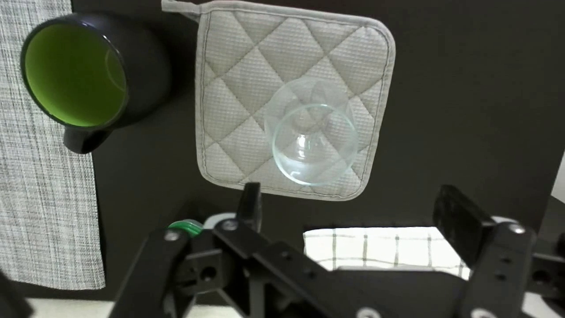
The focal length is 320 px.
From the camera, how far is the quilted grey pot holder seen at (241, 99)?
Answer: 36.5 cm
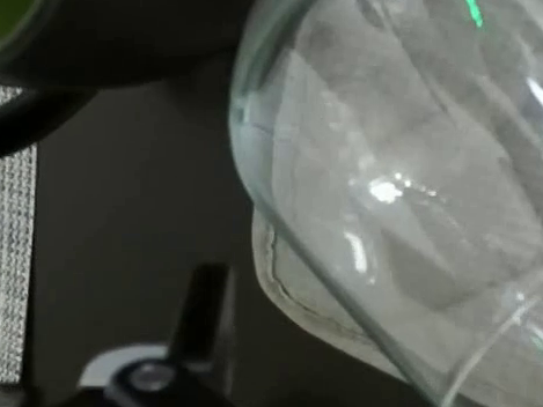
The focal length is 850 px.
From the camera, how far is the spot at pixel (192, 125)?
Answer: 29.6 cm
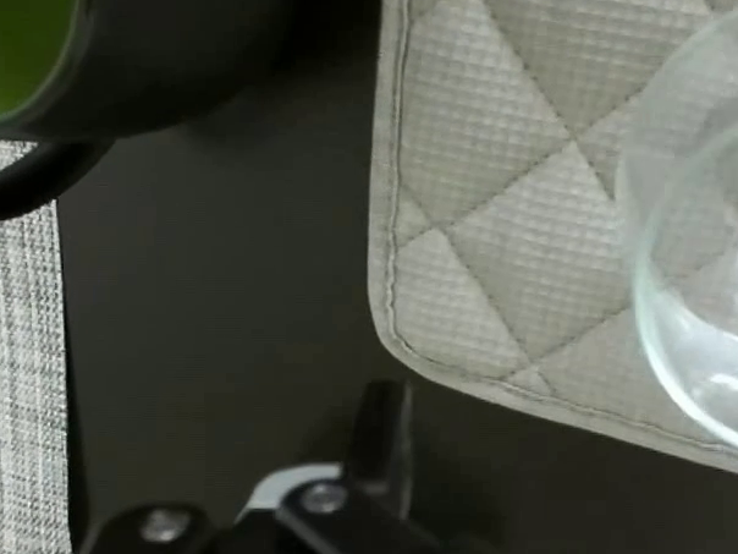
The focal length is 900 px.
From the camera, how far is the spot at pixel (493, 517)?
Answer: 33.1 cm
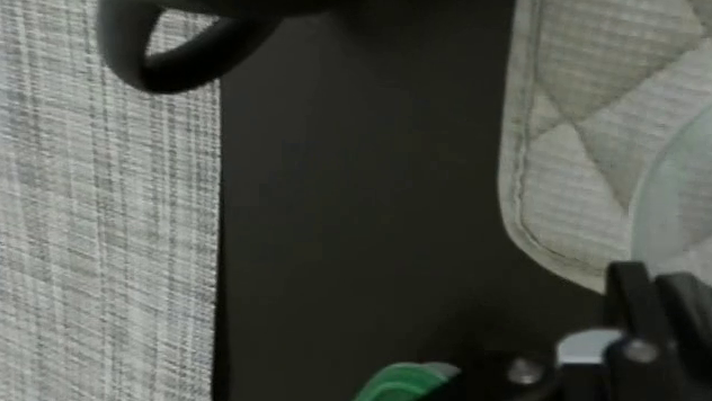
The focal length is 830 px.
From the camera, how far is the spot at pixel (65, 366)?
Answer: 48.1 cm
